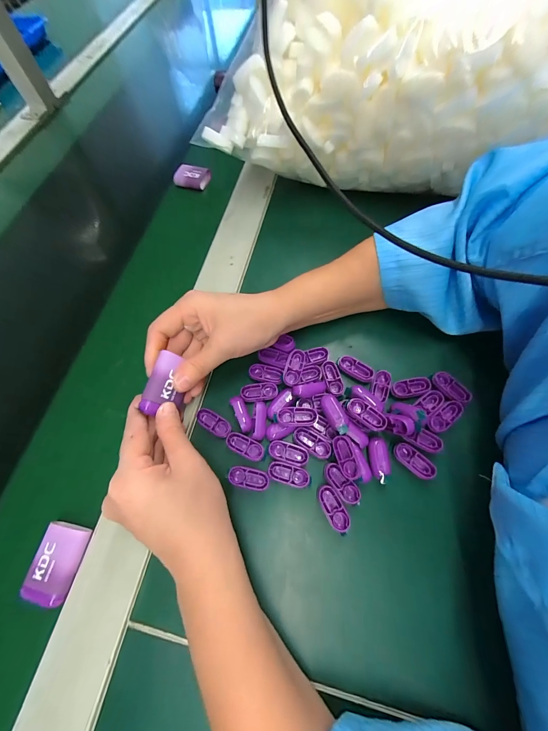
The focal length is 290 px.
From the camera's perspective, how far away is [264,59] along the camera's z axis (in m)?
0.269

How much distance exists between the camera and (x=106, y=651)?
235 mm

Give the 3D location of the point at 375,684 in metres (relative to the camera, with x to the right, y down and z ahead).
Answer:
(0.067, 0.210, 0.198)

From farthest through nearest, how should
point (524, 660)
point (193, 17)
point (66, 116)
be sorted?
point (193, 17), point (66, 116), point (524, 660)

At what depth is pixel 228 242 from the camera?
378mm

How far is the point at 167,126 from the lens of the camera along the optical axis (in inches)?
56.23

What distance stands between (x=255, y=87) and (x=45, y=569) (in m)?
0.447

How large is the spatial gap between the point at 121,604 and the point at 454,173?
0.520m

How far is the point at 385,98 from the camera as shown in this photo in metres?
0.259

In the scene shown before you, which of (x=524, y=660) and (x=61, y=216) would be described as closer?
(x=524, y=660)

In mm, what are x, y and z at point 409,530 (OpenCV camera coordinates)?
(106, 130, 236)

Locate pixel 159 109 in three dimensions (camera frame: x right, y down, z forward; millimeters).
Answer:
(-518, -1157, 1305)

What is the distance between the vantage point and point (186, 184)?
0.405m

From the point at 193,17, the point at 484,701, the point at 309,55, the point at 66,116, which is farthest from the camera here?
the point at 193,17

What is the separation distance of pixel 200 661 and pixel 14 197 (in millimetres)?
959

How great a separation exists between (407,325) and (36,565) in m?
0.373

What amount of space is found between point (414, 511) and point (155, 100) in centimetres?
174.1

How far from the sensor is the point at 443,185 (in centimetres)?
33.3

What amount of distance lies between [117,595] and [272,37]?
1.718ft

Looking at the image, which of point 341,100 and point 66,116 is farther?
point 66,116

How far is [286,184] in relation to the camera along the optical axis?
1.211ft

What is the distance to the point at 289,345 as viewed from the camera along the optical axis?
277mm
